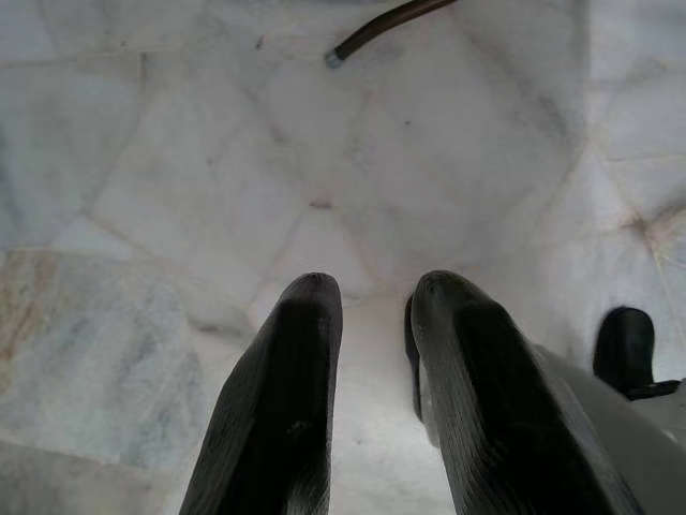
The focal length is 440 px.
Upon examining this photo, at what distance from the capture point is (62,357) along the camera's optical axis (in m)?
0.713

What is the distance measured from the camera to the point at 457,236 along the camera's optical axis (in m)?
0.651

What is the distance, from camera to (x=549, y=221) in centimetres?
64.1

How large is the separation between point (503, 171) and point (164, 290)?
1.832 ft

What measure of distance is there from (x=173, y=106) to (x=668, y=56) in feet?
2.516

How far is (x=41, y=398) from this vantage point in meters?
0.713

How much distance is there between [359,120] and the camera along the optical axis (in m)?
0.672

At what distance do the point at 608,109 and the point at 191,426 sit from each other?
0.796 m

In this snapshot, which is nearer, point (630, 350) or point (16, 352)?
point (630, 350)

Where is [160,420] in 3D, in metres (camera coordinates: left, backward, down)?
(0.297, -0.687, 0.259)

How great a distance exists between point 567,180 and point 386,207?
0.883ft

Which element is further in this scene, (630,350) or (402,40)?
(402,40)

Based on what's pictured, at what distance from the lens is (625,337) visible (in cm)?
61.1

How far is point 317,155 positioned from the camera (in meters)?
0.678

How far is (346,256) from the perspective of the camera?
66.6 cm

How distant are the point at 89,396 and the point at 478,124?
0.751 meters

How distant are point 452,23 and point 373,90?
15.8 centimetres

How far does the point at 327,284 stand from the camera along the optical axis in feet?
0.296

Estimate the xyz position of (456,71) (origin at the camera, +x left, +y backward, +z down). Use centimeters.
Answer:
(-16.5, -66.1, -28.2)

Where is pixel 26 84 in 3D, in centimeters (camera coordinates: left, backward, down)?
(61.9, -83.4, -33.2)
